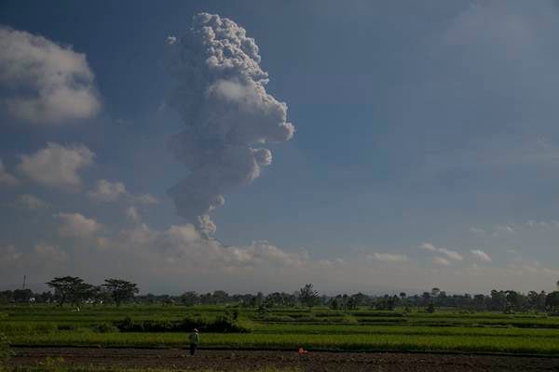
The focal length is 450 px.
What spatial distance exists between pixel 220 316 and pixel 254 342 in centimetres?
1355

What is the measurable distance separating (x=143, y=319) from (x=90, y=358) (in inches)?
900

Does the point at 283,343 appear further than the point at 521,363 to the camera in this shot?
Yes

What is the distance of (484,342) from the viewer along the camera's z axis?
3425 cm

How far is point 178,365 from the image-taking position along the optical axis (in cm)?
2470

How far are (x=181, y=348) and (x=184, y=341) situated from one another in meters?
1.70

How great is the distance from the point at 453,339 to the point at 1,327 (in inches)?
1561

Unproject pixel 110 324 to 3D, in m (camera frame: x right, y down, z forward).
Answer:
(-18.08, 14.79, 47.72)

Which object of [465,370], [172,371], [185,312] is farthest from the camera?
[185,312]

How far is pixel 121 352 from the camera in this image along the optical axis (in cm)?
3072

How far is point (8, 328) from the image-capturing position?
42125 millimetres

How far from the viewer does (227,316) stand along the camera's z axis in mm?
47062

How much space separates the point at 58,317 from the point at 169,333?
2977 cm

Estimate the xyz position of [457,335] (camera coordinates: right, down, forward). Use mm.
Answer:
(16816, 14093, 42062)

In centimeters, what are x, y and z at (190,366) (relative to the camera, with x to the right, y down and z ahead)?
(-485, 988, 2433)

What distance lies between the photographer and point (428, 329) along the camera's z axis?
45438 mm

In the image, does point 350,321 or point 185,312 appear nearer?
point 350,321

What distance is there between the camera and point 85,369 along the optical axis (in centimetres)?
2080

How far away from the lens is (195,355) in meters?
29.1

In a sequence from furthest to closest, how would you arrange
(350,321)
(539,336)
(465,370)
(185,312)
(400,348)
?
(185,312)
(350,321)
(539,336)
(400,348)
(465,370)

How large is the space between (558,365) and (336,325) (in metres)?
27.6

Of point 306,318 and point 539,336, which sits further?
point 306,318

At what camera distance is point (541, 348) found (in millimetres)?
32125
